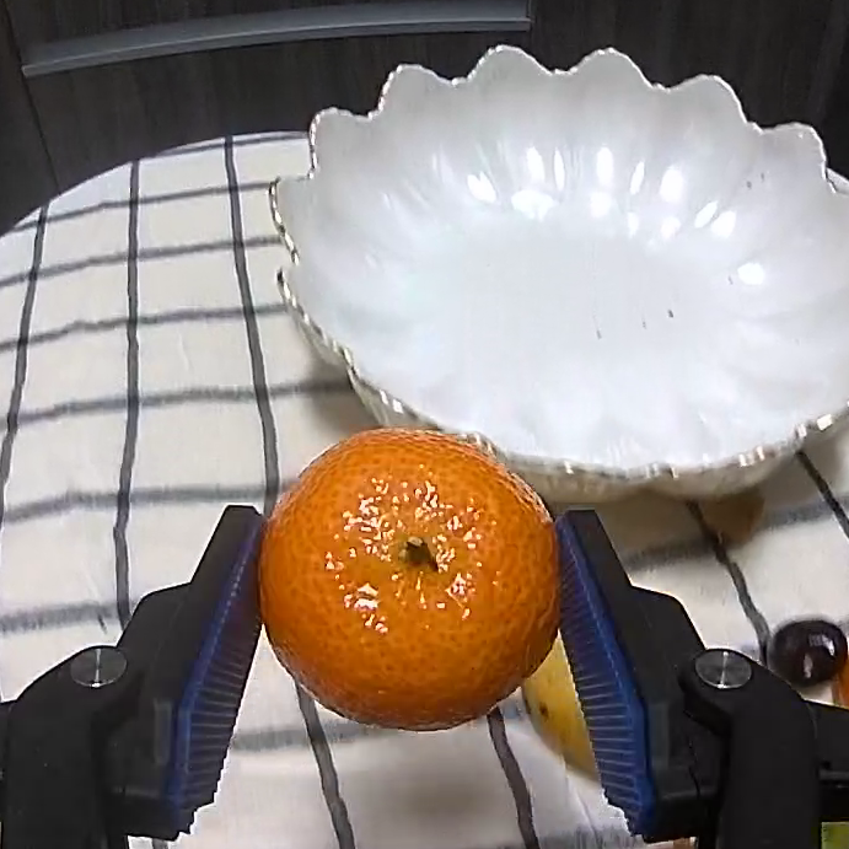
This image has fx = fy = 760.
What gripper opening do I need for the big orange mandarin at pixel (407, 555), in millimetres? 42 millimetres
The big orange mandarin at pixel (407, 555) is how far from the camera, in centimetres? 9.8 centimetres
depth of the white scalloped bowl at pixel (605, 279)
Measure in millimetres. 370 millimetres
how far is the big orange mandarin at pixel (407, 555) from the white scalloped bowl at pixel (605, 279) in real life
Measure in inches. 11.6 inches
